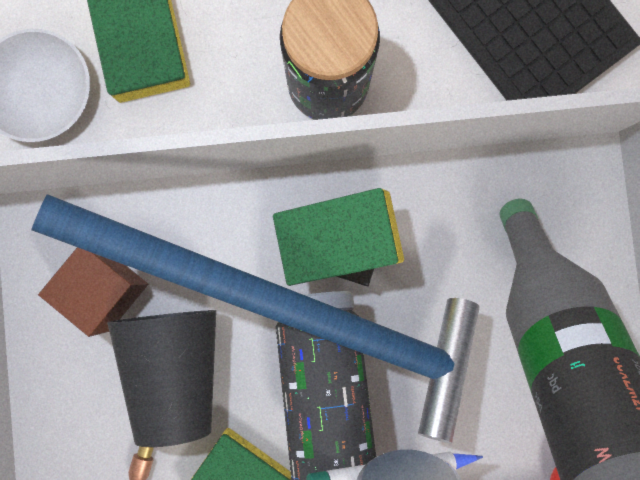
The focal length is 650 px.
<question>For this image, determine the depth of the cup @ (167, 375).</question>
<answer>506 millimeters</answer>
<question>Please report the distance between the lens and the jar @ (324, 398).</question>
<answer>479 millimeters</answer>
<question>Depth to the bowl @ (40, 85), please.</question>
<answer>602 millimeters</answer>
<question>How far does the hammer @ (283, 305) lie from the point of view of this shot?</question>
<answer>451 millimeters</answer>
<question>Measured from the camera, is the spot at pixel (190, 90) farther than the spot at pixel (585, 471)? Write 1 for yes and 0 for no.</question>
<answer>1</answer>
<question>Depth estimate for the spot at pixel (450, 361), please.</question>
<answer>502 millimeters</answer>
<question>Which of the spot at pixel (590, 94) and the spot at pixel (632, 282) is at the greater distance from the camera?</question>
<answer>the spot at pixel (632, 282)</answer>
